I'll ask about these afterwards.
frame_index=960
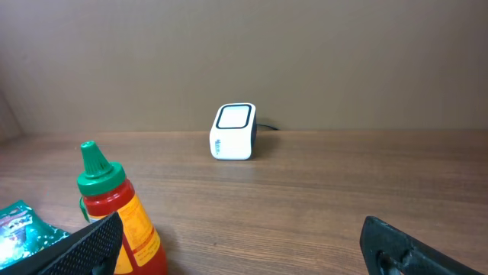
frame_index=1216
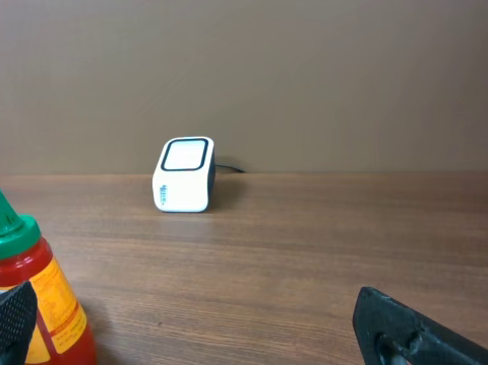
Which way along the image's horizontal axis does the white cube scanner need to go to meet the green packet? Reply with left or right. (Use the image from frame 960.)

Left.

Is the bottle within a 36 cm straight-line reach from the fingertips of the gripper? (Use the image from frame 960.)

Yes.

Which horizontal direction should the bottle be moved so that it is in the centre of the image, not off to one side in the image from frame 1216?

Right.

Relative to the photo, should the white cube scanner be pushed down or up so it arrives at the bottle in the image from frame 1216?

Down.

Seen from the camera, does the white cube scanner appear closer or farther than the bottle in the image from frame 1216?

Farther.

